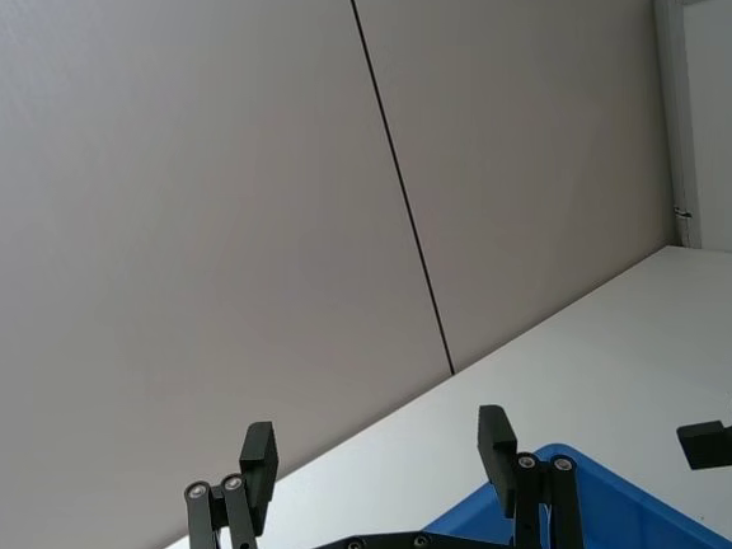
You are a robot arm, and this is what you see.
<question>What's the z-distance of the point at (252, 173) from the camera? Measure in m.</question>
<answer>The camera is 0.461m from the point at (252, 173).</answer>
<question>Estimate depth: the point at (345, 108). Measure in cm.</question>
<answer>Its depth is about 49.4cm.</answer>
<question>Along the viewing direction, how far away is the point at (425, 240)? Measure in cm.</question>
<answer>I'd estimate 56.5cm.</answer>
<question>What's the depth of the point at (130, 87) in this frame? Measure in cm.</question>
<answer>Somewhere near 40.3cm.</answer>
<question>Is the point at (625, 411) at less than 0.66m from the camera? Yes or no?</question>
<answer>Yes</answer>
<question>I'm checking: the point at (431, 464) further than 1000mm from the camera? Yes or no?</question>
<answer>No</answer>
